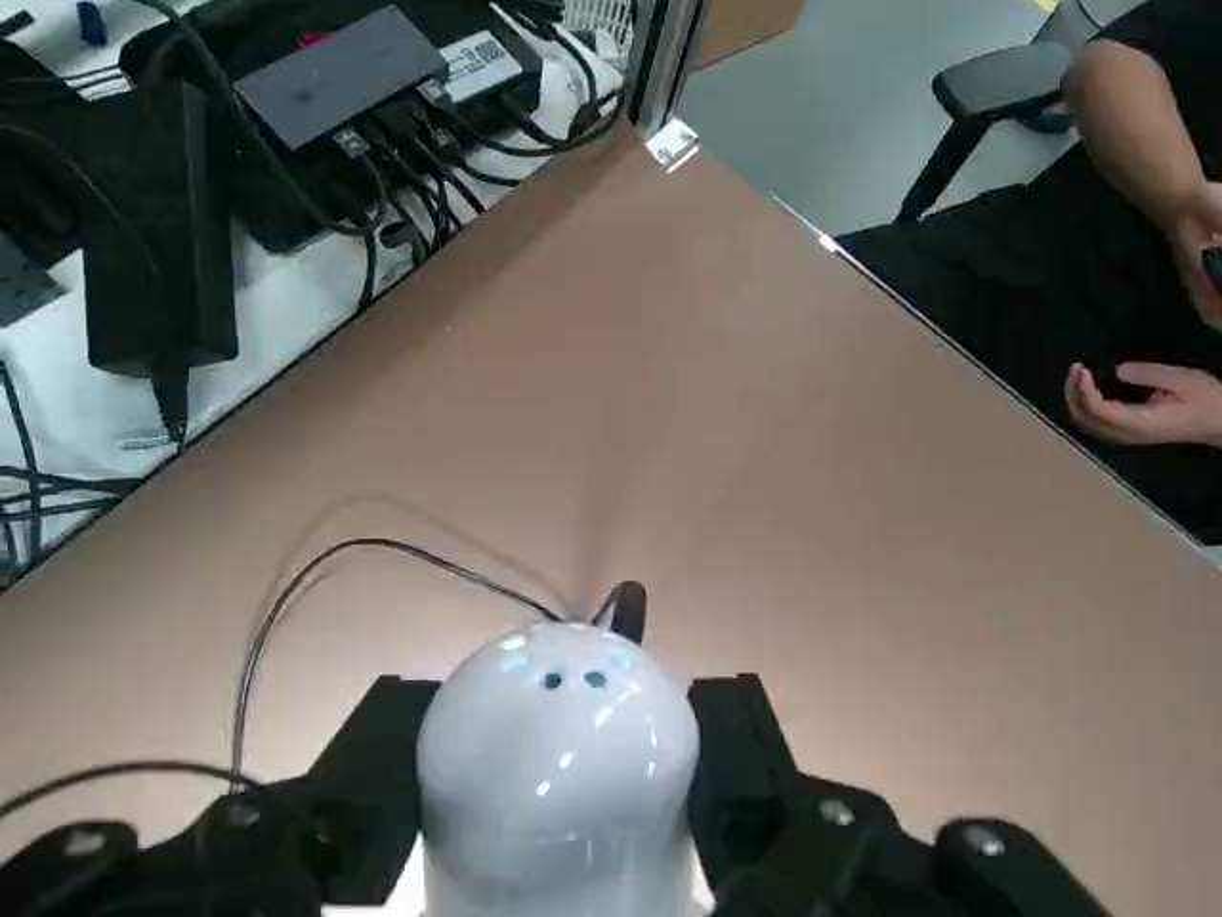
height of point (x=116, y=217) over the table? approximately 6.5cm
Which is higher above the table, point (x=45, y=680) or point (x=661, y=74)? point (x=661, y=74)
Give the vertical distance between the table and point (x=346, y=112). approximately 6.4cm
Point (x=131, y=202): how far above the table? approximately 6.1cm
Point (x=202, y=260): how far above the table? approximately 5.6cm
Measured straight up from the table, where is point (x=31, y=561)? approximately 0.0cm
